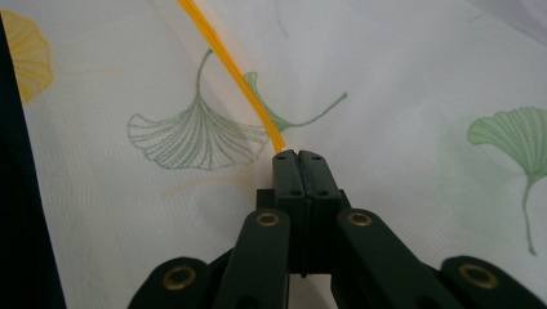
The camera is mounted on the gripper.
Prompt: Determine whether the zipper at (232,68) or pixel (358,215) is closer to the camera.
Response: pixel (358,215)

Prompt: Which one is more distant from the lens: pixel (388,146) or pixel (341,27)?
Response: Farther: pixel (341,27)

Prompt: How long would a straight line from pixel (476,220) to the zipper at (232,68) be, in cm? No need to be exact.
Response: Roughly 14 cm.

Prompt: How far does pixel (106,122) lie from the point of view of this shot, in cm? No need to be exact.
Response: Looks like 13 cm.

